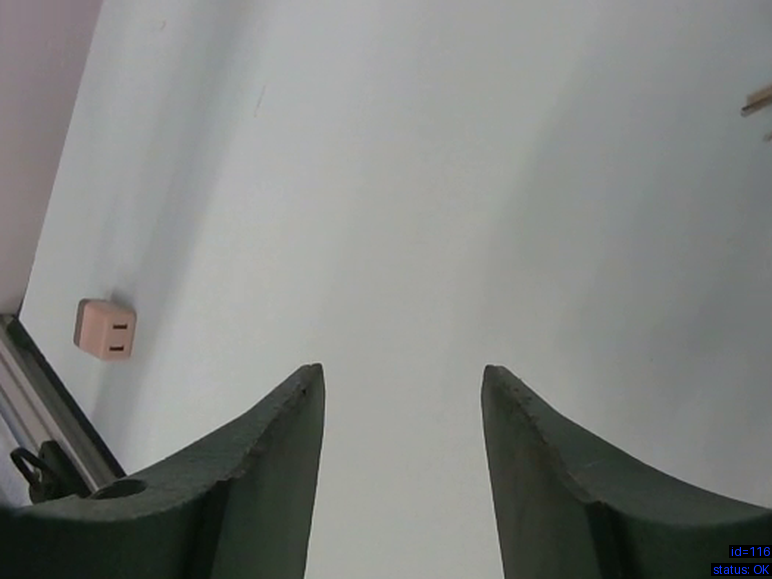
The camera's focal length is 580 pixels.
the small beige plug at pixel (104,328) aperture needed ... 1.9 inches
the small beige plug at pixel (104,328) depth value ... 17.8 inches
